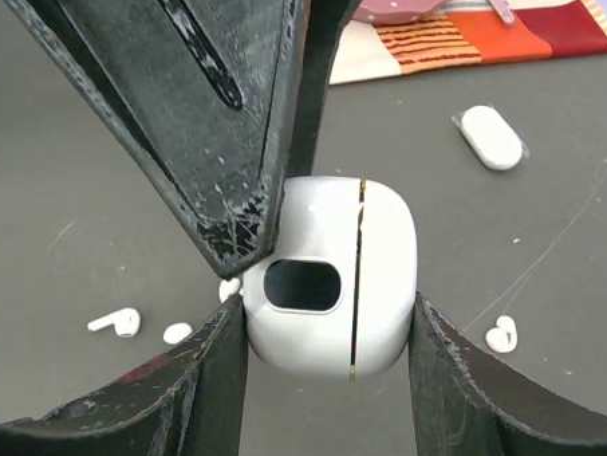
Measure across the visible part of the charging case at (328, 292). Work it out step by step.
Physical span ≈ 5.0 cm
Opposite edges: (322, 376), (337, 178)
Span in the image = √((337 - 322)² + (376 - 178)²) = 199 px
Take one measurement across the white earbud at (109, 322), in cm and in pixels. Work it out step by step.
Physical span ≈ 3.1 cm
Opposite edges: (90, 322), (140, 322)
Span in the image = 140 - 90 = 50 px
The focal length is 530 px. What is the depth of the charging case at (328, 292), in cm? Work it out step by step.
Depth = focal length · physical span / span in the image = 530 · 5.0 / 199 = 13.3 cm
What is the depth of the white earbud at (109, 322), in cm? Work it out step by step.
Depth = focal length · physical span / span in the image = 530 · 3.1 / 50 = 32.9 cm
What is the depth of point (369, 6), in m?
0.539
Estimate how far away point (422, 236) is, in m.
0.424
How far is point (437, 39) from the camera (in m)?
0.542
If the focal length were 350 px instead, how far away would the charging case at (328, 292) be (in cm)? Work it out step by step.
Depth = focal length · physical span / span in the image = 350 · 5.0 / 199 = 8.8 cm
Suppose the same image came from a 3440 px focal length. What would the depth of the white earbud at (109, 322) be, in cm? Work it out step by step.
Depth = focal length · physical span / span in the image = 3440 · 3.1 / 50 = 213.3 cm
